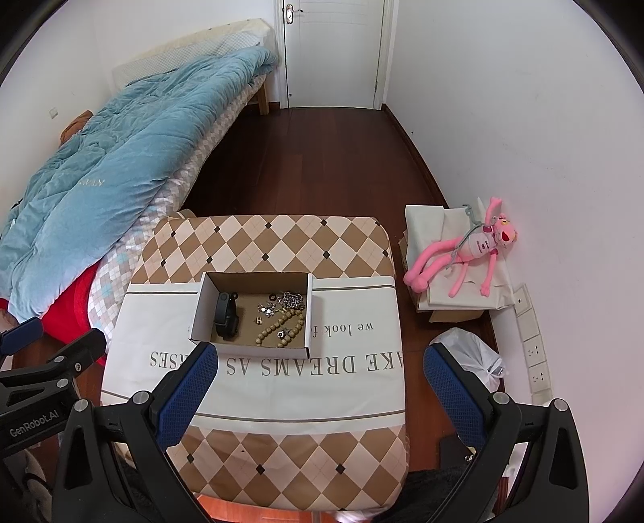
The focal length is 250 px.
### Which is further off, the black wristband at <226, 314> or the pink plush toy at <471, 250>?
The pink plush toy

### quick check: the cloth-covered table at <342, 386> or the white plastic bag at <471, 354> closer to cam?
The cloth-covered table

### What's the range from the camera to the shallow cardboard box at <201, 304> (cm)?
Roughly 36.5 centimeters

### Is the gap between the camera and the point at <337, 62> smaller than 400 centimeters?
Yes

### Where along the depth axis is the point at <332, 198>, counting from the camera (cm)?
Roughly 124.1 centimeters

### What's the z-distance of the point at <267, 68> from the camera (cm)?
Roughly 131.2 centimeters

